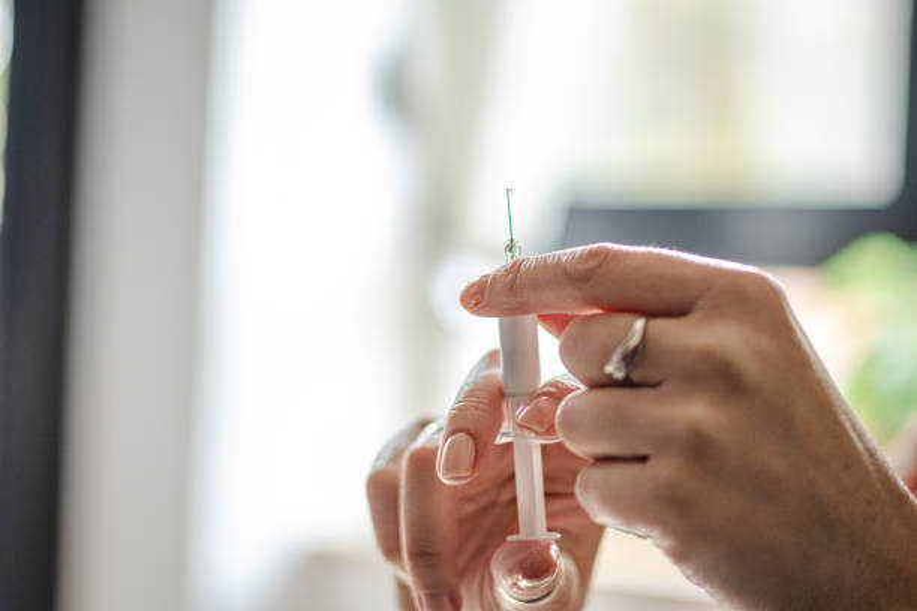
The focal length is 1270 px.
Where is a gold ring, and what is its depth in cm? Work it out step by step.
Position in the image: (625, 352)
Edges: (612, 378), (645, 318)
Apparent size = sqrt((645 - 612)^2 + (378 - 318)^2) = 68 px
Actual size: about 2.0 cm
Distance = focal length * actual size / apparent size = 1270 * 2.0 / 68 = 37.4 cm
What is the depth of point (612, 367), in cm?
37.3
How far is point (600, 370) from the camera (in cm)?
37.9
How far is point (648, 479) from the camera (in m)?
0.370
